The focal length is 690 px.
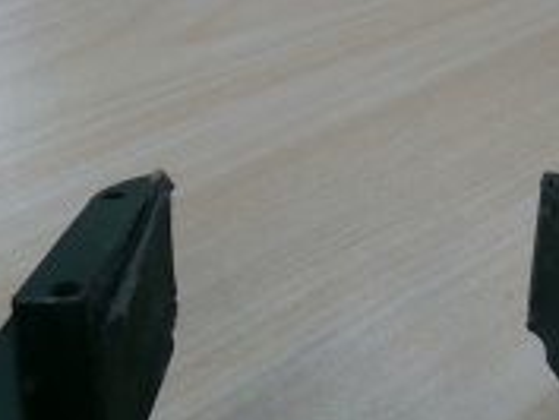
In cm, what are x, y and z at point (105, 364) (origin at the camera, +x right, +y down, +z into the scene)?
(-1.7, 1.5, 7.0)

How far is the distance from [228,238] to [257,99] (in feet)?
0.15

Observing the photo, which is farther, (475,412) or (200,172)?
(200,172)

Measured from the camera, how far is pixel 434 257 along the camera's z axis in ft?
0.49

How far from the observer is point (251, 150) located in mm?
169

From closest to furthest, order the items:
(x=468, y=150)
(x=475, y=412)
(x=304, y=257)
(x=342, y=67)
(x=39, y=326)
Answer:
(x=39, y=326) → (x=475, y=412) → (x=304, y=257) → (x=468, y=150) → (x=342, y=67)

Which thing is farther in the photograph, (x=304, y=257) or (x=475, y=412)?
(x=304, y=257)

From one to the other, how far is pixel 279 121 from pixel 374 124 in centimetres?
2.4

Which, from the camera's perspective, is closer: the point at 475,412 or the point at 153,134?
the point at 475,412

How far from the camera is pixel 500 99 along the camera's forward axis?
184 mm

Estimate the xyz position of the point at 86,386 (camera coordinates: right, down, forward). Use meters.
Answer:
(-0.019, 0.017, 0.069)

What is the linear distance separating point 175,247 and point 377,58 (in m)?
0.09

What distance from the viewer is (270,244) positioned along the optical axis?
15.0 centimetres

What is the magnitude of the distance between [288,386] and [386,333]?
0.074 feet

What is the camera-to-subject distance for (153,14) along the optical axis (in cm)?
20.5

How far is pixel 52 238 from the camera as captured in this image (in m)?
0.15

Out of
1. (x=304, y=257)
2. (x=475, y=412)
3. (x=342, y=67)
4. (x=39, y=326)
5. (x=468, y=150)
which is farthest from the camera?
(x=342, y=67)

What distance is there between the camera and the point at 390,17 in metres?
0.21

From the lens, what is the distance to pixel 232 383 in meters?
0.13

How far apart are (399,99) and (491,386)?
8.3 centimetres

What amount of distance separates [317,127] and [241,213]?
34mm

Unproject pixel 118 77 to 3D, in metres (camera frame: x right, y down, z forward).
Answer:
(-0.044, -0.036, 0.186)

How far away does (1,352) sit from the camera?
0.221ft
